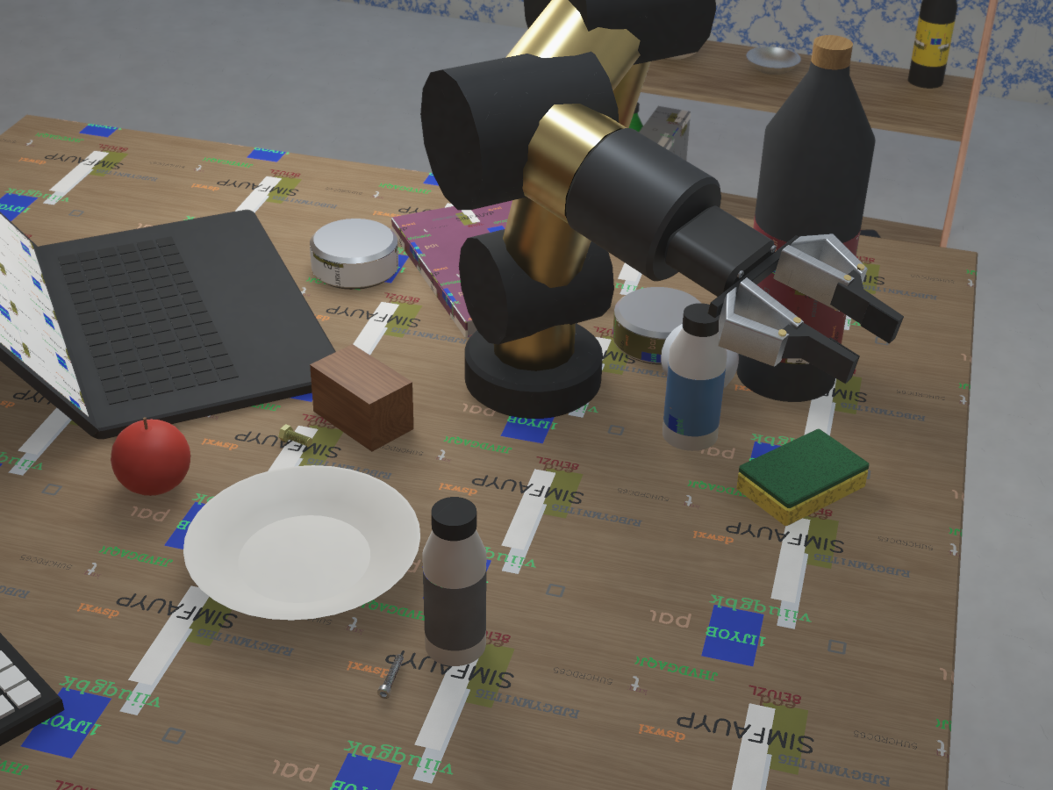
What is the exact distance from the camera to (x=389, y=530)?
1144mm

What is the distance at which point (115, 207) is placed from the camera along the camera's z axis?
1574 mm

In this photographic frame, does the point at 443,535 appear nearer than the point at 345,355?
Yes

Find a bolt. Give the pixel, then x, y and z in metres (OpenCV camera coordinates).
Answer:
(294,436), at (-0.191, 0.034, 1.244)

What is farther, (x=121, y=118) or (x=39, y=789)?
(x=121, y=118)

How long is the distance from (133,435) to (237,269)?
1.073ft

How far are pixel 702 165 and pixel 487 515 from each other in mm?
1968

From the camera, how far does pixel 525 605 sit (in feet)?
3.602

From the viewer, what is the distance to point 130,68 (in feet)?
11.027

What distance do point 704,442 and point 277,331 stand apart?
402 millimetres

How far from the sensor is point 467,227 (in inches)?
59.71

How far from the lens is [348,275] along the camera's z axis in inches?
56.54

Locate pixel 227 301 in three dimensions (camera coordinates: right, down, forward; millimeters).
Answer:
(-278, -87, 1406)

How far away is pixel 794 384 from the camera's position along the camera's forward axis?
4.268 feet

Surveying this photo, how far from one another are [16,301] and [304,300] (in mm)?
259

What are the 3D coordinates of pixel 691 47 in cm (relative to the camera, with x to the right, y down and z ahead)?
(11.3, -23.9, 104.0)

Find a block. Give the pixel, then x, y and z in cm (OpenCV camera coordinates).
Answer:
(362, 397), at (-13.3, 0.2, 122.3)

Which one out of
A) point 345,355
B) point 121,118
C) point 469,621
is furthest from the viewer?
point 121,118

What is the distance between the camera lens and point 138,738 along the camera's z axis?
38.90 inches
